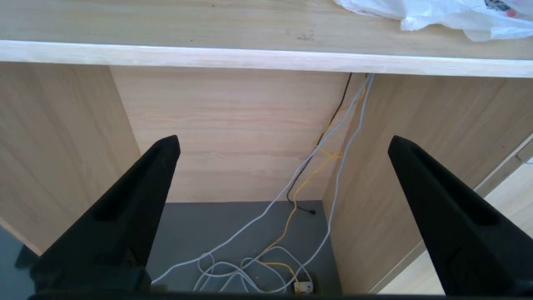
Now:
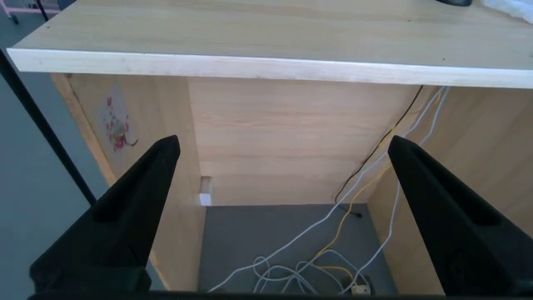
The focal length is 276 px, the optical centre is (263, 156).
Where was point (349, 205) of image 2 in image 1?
[303, 202]
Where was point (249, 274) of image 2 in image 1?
[192, 268]
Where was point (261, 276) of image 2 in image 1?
[204, 272]
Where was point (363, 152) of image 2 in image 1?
[306, 148]
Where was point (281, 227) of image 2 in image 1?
[231, 222]
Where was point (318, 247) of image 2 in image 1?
[266, 243]
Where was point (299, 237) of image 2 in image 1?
[247, 233]
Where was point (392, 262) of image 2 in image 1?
[339, 260]
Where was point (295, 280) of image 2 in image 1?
[238, 276]
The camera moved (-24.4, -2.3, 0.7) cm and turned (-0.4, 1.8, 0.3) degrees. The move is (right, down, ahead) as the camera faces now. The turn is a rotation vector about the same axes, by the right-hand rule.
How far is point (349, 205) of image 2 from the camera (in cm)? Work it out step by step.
Same point in image 1: (303, 202)
Lens distortion: small
Without the rotation = (303, 202) rotated by (0.4, -1.8, -0.3) degrees = (294, 200)
Parallax in x = 294 − 349 = -55 px
Pixels from centre = 294 − 263 = 31 px
Depth = (focal length × move right − pixels from centre × move ahead) ÷ parallax = (276 × (-24.4) − 31 × 0.7) ÷ (-55) = (-6734.4 − 21.7) ÷ (-55) = -6756.1 ÷ (-55) = 122.8 cm
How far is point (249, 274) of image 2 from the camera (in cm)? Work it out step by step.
Same point in image 1: (192, 268)
Lens distortion: small
Without the rotation = (192, 268) rotated by (0.4, -1.8, -0.3) degrees = (183, 267)
Parallax in x = 183 − 249 = -66 px
Pixels from centre = 183 − 263 = -80 px
Depth = (focal length × move right − pixels from centre × move ahead) ÷ parallax = (276 × (-24.4) − (-80) × 0.7) ÷ (-66) = (-6734.4 − (-56)) ÷ (-66) = -6678.4 ÷ (-66) = 101.2 cm
